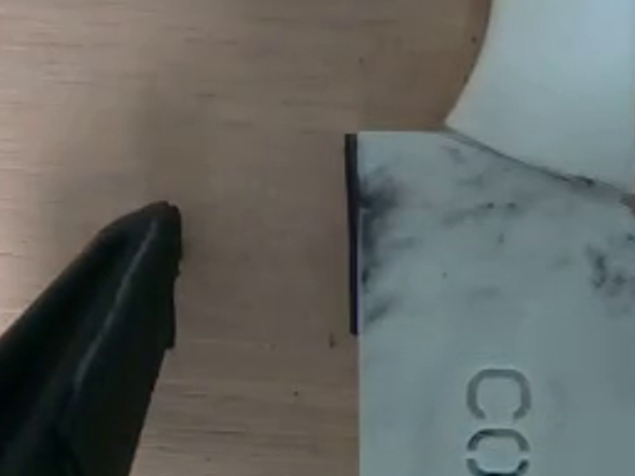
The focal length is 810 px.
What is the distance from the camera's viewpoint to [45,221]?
15.8cm

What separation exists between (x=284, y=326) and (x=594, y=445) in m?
0.06

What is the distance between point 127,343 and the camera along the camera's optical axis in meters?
0.11

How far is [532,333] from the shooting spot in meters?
0.12

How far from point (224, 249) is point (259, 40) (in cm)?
4.0

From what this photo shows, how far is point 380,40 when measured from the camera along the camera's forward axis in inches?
6.05

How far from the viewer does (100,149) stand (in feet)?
0.52

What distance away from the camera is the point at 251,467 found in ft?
0.49

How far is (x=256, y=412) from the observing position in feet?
0.49

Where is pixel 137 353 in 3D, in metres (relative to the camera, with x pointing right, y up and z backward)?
(-0.024, -0.016, -0.114)

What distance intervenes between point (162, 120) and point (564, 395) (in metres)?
0.09

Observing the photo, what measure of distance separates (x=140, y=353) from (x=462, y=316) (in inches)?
1.90

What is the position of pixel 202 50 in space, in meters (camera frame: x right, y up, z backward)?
(-0.021, 0.035, -0.158)

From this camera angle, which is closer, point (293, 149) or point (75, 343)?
point (75, 343)

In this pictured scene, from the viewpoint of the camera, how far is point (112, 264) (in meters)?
0.12

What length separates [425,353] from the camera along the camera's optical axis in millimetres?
127

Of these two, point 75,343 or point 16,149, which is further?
point 16,149

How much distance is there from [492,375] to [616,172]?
39 mm

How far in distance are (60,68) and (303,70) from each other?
1.79 inches

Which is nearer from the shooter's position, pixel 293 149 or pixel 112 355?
pixel 112 355

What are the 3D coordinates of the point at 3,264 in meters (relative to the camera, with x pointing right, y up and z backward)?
(-0.057, -0.005, -0.158)
